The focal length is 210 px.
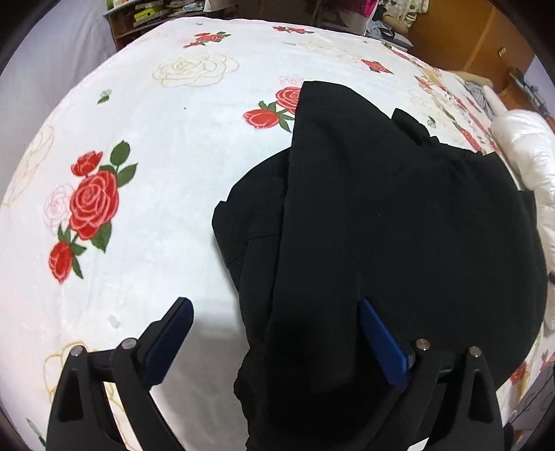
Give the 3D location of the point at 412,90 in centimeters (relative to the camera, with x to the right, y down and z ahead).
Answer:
(39.6, -42.2, 39.5)

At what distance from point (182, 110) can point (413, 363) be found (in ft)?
1.195

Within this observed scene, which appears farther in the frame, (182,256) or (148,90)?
(148,90)

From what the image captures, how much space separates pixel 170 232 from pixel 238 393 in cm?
15.7

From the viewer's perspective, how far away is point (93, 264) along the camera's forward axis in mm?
162

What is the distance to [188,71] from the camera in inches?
11.92

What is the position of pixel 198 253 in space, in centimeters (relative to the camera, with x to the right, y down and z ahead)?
(-7.0, 1.4, 18.8)

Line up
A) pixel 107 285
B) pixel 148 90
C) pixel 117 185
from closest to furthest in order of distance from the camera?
pixel 107 285 < pixel 117 185 < pixel 148 90

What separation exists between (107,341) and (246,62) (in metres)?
0.523

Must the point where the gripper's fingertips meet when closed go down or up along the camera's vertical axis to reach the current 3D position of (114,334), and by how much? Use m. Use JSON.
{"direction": "down", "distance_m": 0.058}

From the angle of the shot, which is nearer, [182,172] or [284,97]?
[182,172]

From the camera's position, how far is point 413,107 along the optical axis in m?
0.346

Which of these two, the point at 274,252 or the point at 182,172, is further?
the point at 182,172

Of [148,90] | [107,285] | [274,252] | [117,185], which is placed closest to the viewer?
[274,252]

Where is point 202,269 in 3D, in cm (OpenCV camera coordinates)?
(-6.4, 2.8, 18.3)

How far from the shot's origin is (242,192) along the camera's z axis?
0.163 meters

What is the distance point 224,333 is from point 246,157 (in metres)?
0.189

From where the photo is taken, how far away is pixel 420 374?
4.7cm

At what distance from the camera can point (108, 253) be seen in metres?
0.171

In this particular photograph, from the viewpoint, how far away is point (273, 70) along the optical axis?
0.327 metres

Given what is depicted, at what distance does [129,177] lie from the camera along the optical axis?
8.04 inches

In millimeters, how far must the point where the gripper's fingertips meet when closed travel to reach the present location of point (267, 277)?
11

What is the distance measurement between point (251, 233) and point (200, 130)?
0.188 meters

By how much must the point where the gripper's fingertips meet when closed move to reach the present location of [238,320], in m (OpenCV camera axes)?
(-0.030, 0.035, 0.040)

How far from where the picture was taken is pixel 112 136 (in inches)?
8.59

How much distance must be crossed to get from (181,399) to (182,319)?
0.118 metres

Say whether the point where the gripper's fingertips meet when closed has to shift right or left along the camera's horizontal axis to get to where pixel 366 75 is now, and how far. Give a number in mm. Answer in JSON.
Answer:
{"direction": "right", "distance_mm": 228}
